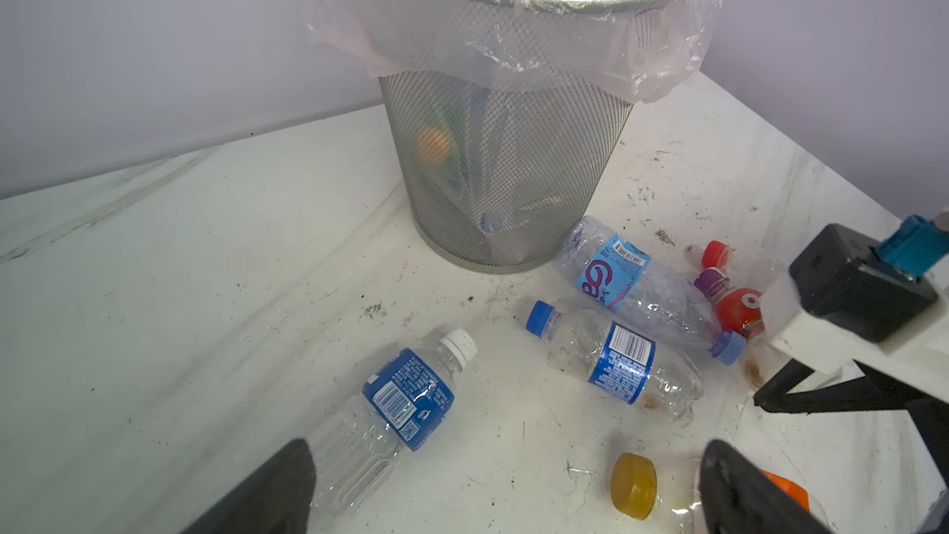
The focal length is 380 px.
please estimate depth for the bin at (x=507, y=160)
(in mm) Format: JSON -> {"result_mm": 295}
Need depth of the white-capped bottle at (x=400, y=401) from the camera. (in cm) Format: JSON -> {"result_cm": 28.6}
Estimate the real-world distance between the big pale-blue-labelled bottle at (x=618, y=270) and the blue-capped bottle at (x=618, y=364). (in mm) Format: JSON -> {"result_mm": 92}
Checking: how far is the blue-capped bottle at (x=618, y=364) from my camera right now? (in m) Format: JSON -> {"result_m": 0.328}
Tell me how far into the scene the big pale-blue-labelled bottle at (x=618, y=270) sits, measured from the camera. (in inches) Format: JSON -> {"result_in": 15.1}
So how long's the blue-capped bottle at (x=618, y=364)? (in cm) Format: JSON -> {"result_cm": 15.5}
